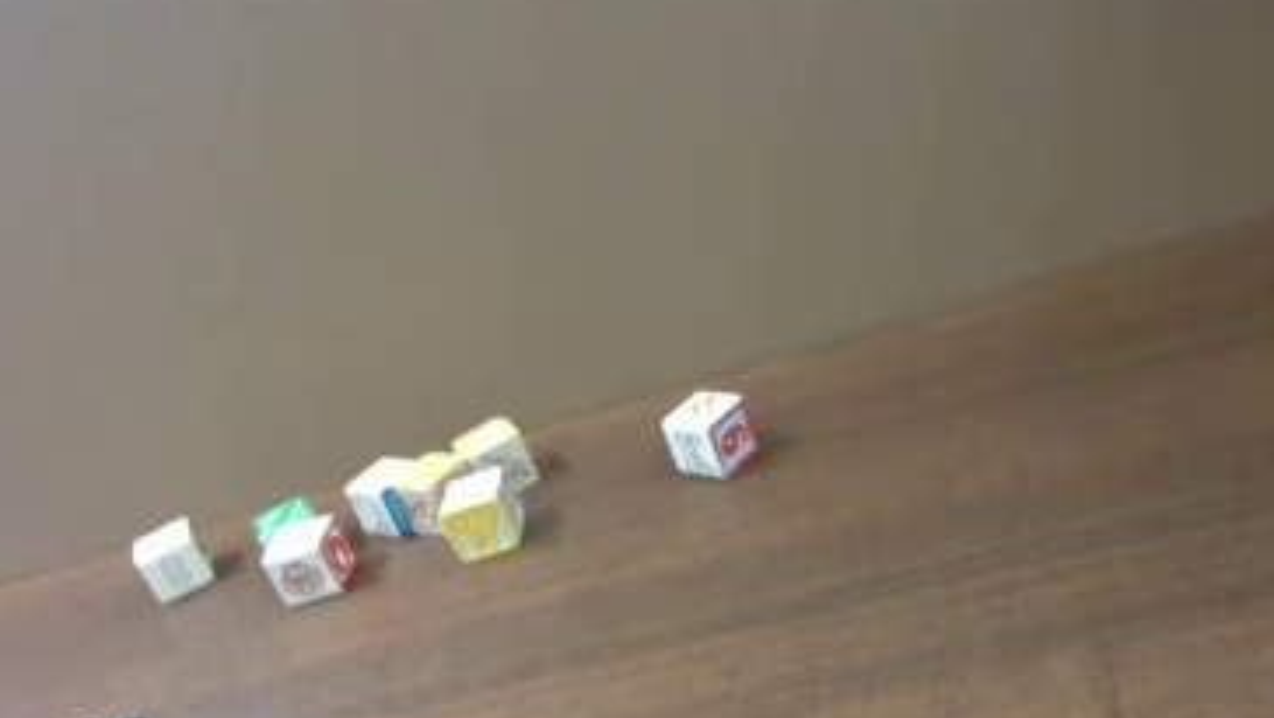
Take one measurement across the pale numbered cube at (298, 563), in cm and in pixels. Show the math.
Actual span ≈ 3.9 cm
Opposite edges: (267, 574), (346, 547)
Apparent span = √((346 - 267)² + (574 - 547)²) = 83 px
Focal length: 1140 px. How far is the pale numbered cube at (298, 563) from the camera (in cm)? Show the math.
Depth = focal length × actual span / apparent span = 1140 × 3.9 / 83 = 53.6 cm
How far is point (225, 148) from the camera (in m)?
0.600
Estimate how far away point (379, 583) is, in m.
0.549
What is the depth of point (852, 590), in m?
0.431
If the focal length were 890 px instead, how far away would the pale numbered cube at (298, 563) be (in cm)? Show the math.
Depth = focal length × actual span / apparent span = 890 × 3.9 / 83 = 41.8 cm
